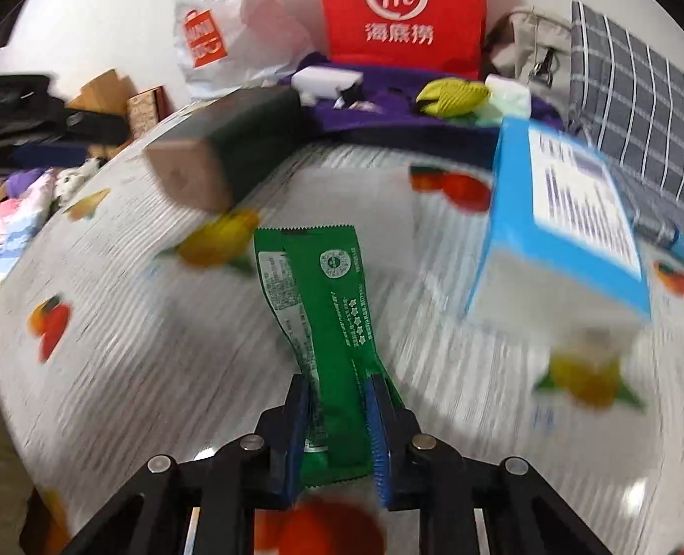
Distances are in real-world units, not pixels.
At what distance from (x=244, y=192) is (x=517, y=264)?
0.637 feet

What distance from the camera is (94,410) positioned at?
0.12 meters

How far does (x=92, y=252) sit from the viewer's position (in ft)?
0.69

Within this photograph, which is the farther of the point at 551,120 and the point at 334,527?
the point at 551,120

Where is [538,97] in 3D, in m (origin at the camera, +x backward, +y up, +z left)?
(-0.293, 0.250, -0.260)

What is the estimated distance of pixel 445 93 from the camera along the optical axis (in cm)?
23.3

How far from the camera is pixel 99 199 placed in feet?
0.90

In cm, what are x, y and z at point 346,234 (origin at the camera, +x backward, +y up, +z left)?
(-13.3, 1.9, -0.2)

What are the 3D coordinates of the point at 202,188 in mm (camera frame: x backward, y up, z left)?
(-199, 66, 100)

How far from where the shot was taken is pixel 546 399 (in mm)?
113

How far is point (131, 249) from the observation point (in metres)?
0.20

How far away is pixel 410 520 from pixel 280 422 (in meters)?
0.07

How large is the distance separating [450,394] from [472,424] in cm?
1.7

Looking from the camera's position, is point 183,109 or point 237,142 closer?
point 237,142

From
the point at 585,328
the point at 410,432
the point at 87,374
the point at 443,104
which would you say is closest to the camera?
the point at 410,432

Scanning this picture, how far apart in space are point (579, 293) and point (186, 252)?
22.6 cm

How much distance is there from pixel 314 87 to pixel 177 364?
35.6 centimetres

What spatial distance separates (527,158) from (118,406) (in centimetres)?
26.7

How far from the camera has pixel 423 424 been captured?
0.375 feet

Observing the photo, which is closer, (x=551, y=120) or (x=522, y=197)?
(x=522, y=197)

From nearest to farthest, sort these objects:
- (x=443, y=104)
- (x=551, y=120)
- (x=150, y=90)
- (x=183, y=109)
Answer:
(x=443, y=104) → (x=551, y=120) → (x=183, y=109) → (x=150, y=90)

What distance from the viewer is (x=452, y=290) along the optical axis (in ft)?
0.52

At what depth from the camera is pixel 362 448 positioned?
0.09 metres
